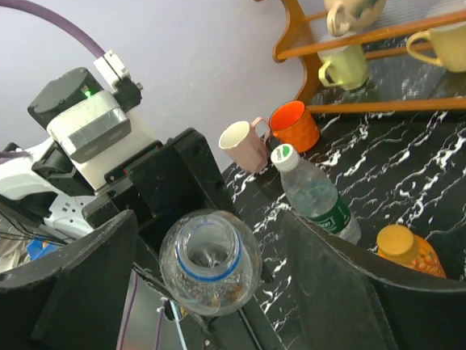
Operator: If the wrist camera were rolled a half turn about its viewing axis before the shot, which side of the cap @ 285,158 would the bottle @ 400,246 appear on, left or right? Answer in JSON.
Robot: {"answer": "left"}
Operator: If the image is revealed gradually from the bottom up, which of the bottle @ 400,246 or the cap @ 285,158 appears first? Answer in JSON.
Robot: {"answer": "the bottle"}
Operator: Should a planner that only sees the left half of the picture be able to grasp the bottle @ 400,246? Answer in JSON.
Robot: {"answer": "no"}
